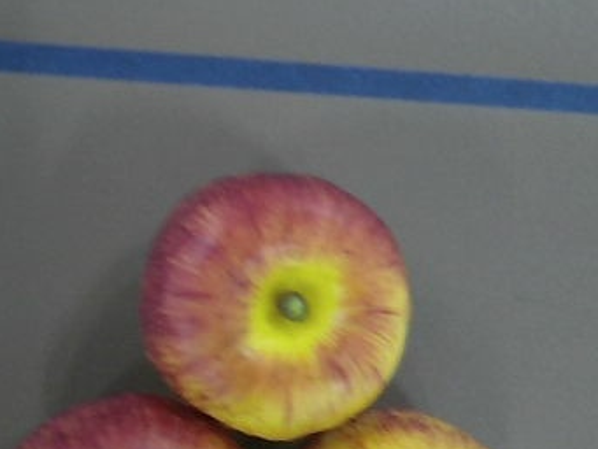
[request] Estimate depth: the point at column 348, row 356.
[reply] From the viewpoint of this photo, the point at column 348, row 356 is 20.1 centimeters away.
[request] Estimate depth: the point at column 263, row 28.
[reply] From the viewpoint of this photo, the point at column 263, row 28 is 26.2 centimeters away.
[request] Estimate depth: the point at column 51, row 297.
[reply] From the viewpoint of this photo, the point at column 51, row 297 is 24.6 centimeters away.
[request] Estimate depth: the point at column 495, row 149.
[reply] From the viewpoint of this photo, the point at column 495, row 149 is 27.4 centimeters away.
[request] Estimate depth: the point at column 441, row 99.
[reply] From the viewpoint of this photo, the point at column 441, row 99 is 27.0 centimeters away.
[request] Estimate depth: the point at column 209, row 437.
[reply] From the viewpoint of this photo, the point at column 209, row 437 is 20.5 centimeters away.
